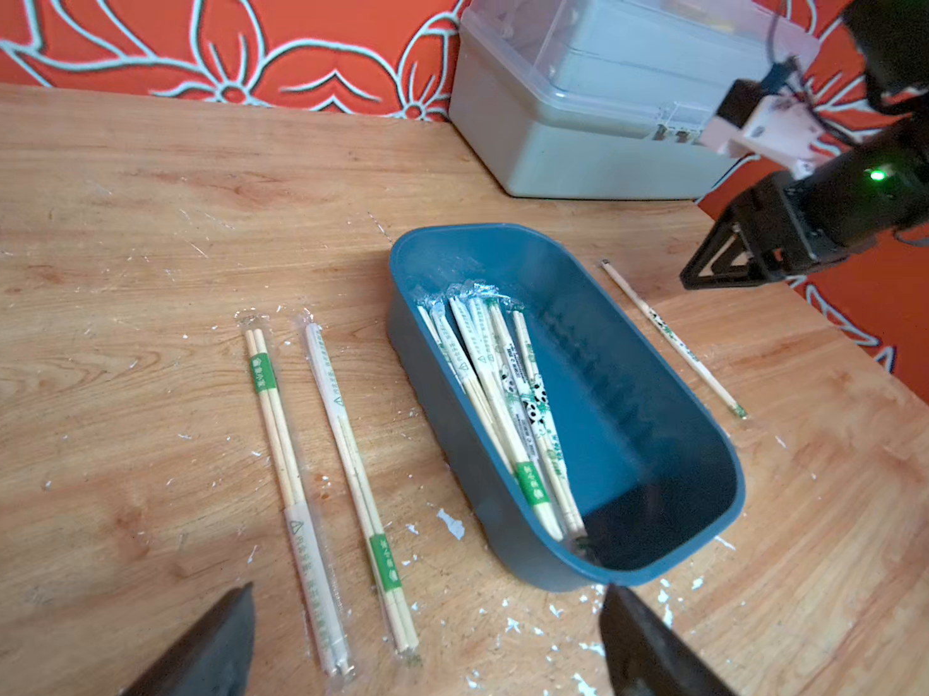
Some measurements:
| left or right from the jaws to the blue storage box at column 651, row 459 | right |
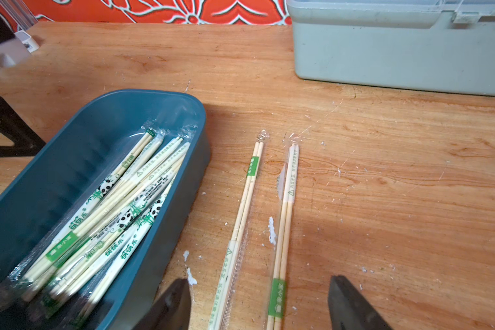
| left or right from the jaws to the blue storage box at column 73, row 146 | left |
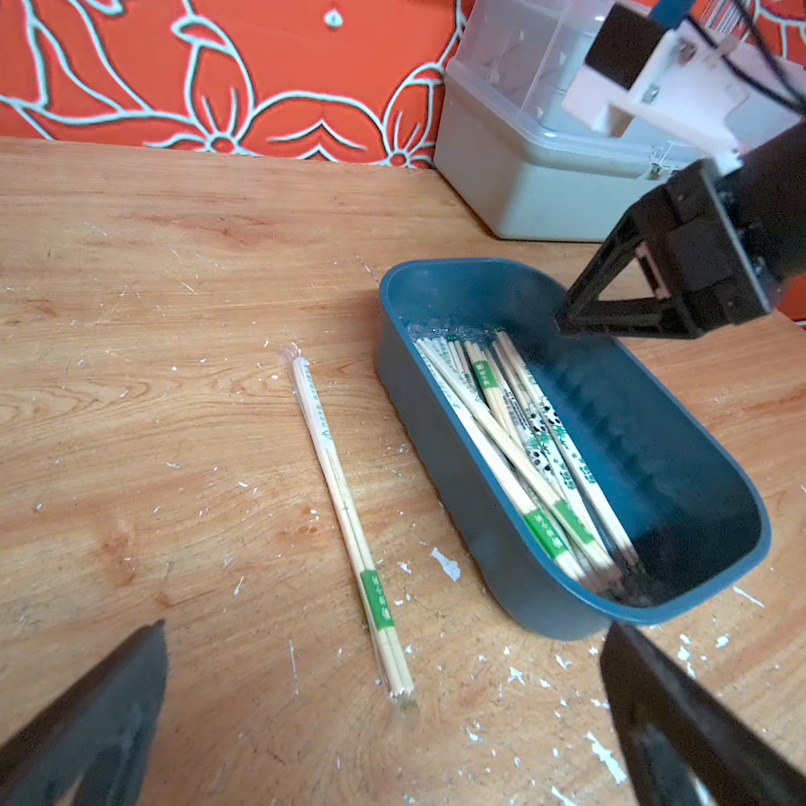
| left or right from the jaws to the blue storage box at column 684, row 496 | right |
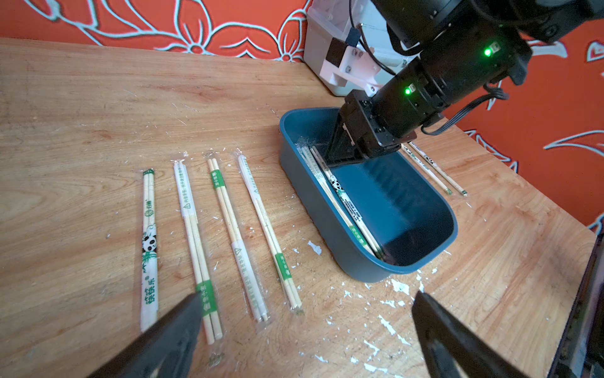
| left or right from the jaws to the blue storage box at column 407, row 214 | right |
